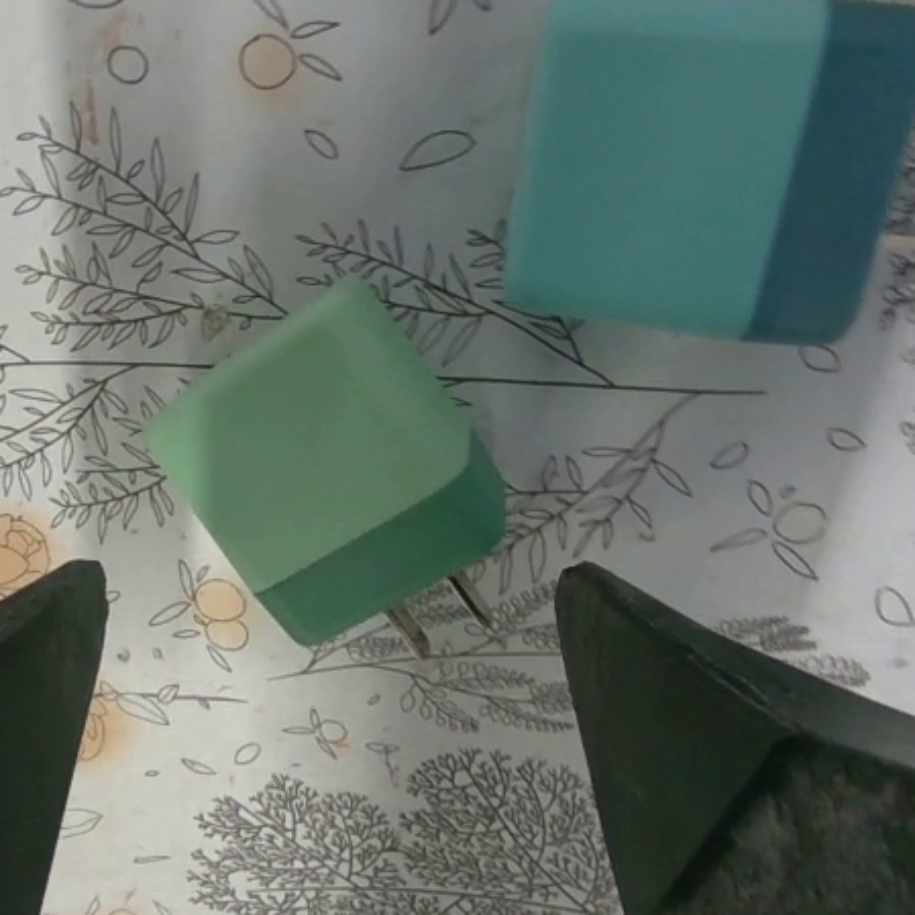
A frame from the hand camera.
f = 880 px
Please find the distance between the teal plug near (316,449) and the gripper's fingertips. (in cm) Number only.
2.8
